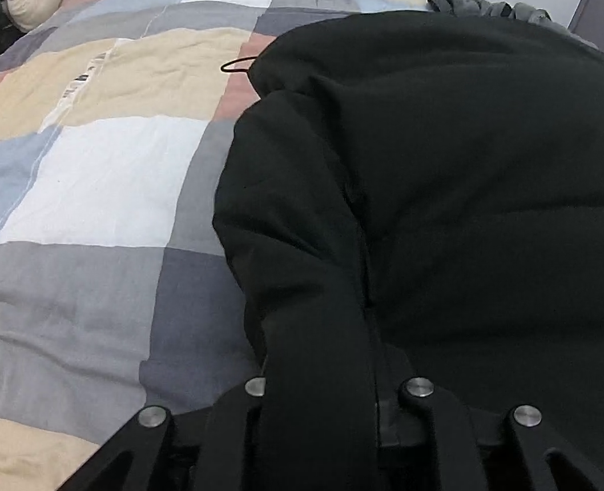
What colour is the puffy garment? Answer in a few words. Black.
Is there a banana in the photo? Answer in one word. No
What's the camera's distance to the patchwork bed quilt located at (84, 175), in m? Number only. 0.255
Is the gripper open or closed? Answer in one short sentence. The gripper is partly open, with dark fabric between its fingers.
